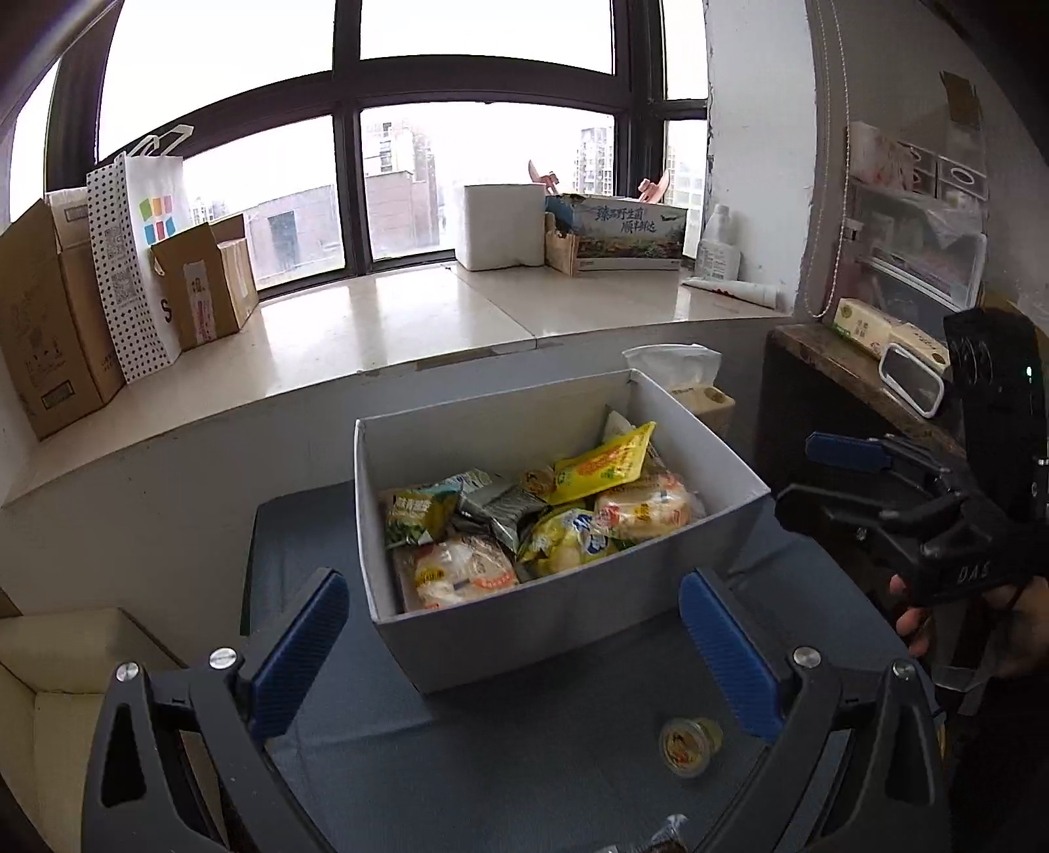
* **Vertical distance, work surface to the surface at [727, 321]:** 12.4 cm
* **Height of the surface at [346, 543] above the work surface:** 0.0 cm
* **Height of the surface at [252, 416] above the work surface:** 11.6 cm
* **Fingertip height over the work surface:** 19.7 cm
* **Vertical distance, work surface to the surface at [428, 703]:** 0.0 cm
